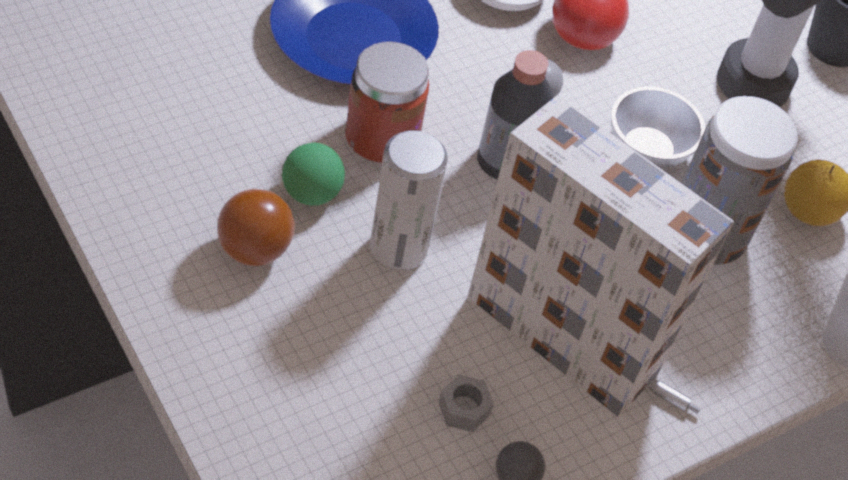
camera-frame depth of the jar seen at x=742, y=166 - 1177 millimetres
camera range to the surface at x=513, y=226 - 1120 millimetres
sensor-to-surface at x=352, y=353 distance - 1178 millimetres
